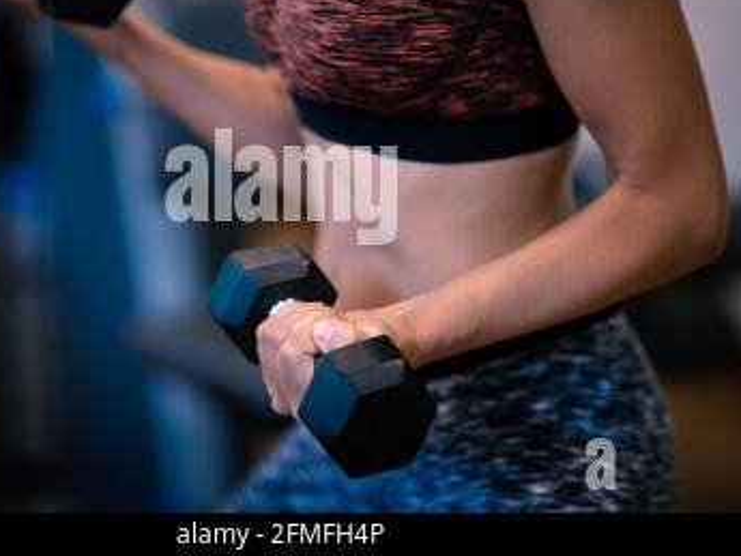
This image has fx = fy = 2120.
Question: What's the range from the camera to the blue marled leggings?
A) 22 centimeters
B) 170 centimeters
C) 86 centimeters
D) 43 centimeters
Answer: B

